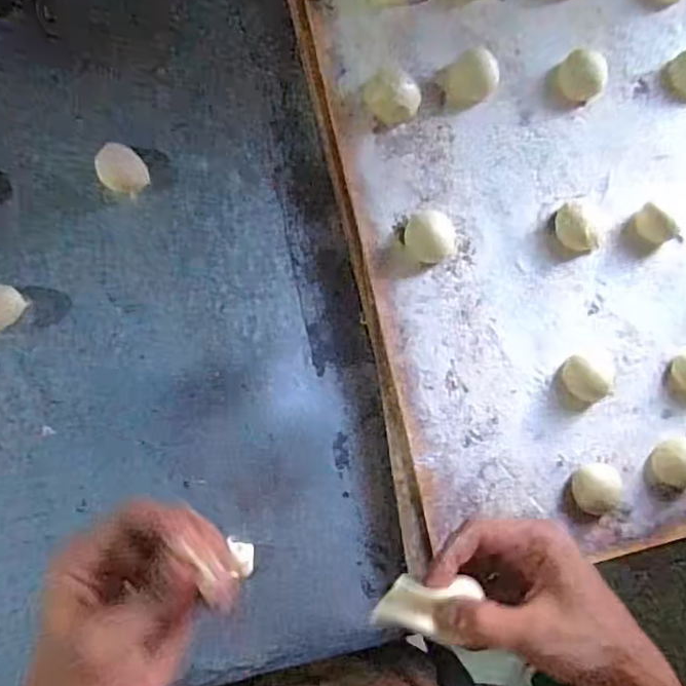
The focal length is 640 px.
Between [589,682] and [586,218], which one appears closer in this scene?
[589,682]

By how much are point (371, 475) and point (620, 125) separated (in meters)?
0.331

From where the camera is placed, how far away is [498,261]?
1.549 feet

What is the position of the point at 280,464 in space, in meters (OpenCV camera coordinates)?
(-0.044, 0.090, 0.460)

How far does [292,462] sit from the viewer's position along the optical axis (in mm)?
461

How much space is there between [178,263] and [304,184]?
0.362ft

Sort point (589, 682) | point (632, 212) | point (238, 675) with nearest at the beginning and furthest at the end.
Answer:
point (589, 682) < point (238, 675) < point (632, 212)

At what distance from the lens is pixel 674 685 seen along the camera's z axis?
317 millimetres

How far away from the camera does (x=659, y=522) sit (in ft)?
1.495

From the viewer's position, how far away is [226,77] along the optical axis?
50.5 centimetres

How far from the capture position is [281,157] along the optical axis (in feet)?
1.613

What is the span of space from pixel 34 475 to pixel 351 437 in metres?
0.218

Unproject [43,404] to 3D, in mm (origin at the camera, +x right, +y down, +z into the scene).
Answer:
(-203, 43, 443)

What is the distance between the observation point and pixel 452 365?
456 mm

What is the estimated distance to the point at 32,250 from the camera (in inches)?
18.17

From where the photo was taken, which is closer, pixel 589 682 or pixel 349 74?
pixel 589 682

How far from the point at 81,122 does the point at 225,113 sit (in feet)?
0.336

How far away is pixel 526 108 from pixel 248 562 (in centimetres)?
39.4

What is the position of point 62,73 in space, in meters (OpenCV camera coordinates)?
(-0.202, -0.193, 0.493)

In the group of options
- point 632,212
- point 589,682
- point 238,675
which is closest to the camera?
point 589,682

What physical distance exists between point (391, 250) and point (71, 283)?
0.226 m

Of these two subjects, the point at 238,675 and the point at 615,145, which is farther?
the point at 615,145

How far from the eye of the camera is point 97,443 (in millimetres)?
446
